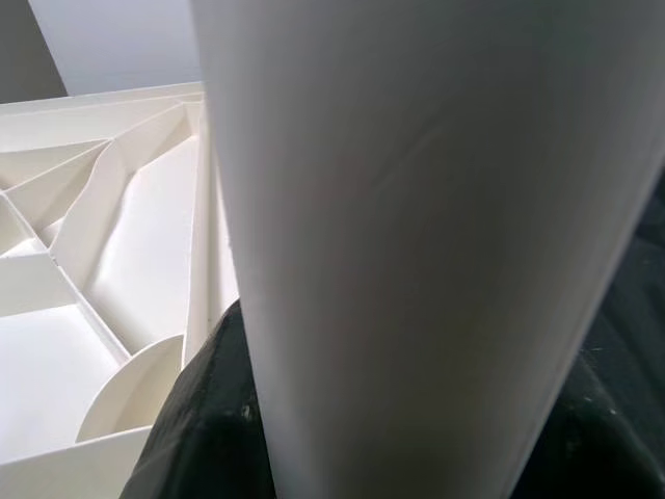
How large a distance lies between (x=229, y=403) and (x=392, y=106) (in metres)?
0.04

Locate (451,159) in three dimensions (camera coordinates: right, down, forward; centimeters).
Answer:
(1.3, -0.9, 4.6)

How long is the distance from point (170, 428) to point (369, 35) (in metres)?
0.06

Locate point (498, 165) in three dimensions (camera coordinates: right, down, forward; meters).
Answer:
(0.018, -0.008, 0.046)

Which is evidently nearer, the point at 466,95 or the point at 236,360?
the point at 466,95

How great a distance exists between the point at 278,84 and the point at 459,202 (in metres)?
0.02

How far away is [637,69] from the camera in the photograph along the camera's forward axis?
0.05m

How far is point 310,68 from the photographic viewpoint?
0.05 m

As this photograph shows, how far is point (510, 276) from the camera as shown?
0.05 m

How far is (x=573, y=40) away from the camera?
0.04 m

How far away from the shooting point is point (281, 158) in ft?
0.17

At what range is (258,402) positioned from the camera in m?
0.06

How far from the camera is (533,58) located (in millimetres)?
41

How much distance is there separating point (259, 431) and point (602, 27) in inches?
2.46

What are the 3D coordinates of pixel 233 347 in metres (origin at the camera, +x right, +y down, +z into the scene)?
(-0.016, 0.016, 0.066)

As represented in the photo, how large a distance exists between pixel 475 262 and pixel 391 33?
27mm

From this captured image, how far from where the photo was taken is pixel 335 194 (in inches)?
1.99

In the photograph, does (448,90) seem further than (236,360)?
No

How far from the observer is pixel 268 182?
5.4 centimetres
